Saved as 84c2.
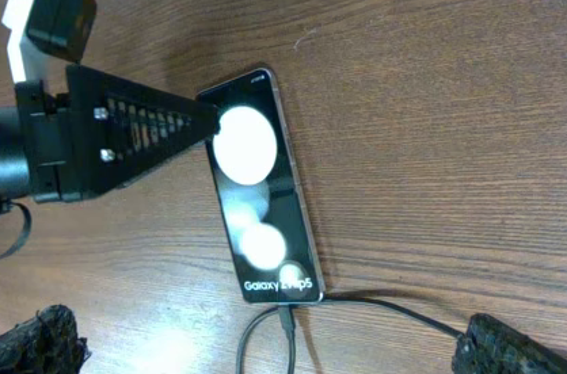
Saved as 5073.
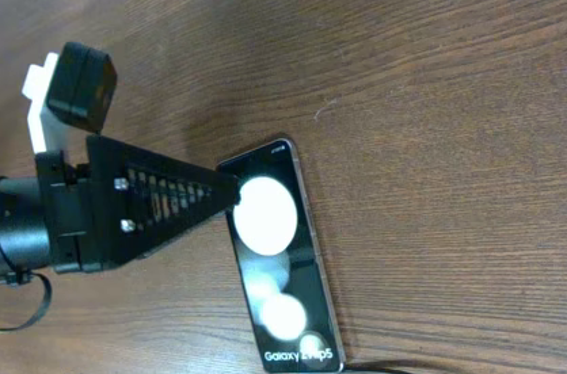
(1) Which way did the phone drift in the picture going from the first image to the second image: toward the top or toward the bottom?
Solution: toward the bottom
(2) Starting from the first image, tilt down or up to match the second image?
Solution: up
